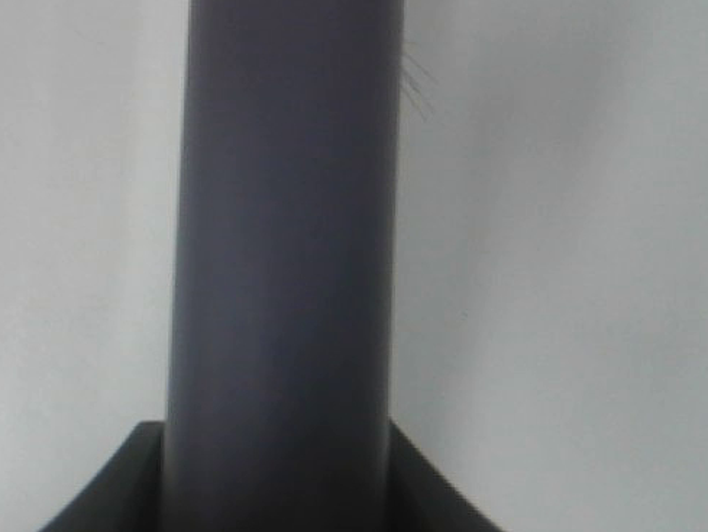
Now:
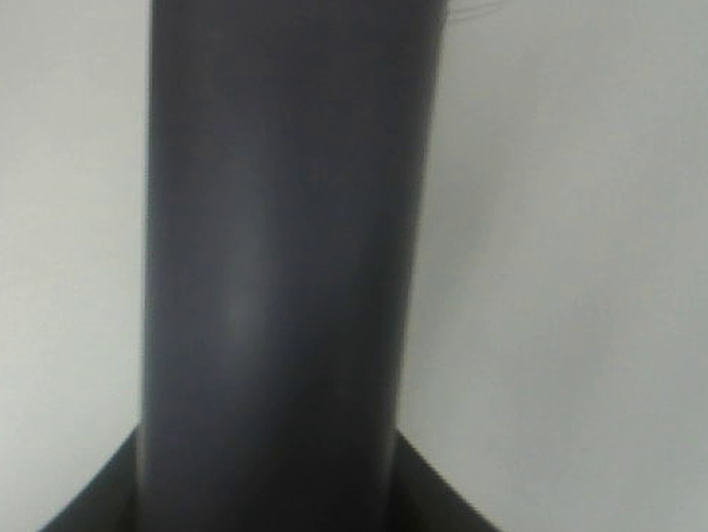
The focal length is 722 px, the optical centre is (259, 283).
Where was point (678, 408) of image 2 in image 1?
[533, 304]
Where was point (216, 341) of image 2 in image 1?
moved
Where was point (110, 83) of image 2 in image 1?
out of view
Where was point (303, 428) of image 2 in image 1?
moved
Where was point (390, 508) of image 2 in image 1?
on the gripper
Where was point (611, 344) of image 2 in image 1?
[423, 239]
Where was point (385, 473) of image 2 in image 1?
on the gripper
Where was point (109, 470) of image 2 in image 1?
on the gripper
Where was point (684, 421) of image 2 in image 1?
[545, 319]
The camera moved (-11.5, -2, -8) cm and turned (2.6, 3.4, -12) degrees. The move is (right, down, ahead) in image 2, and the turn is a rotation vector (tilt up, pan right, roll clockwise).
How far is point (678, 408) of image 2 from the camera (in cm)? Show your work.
Match in image 1: (533, 304)
Lens distortion: small
With the camera's turn undone = (533, 304) rotated by (-2.6, -3.4, 12) degrees = (473, 387)
Disparity in x = 473 − 678 = -205 px
Pixels from centre = 473 − 259 = 214 px
Depth = (focal length × move right − pixels from centre × move ahead) / disparity = (722 × (-11.5) − 214 × (-8)) / (-205) = (-8303 − (-1712)) / (-205) = -6591 / (-205) = 32.2 cm
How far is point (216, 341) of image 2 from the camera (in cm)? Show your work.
Match in image 1: it moved, so can't triangulate
Depth ≈ 8.0 cm
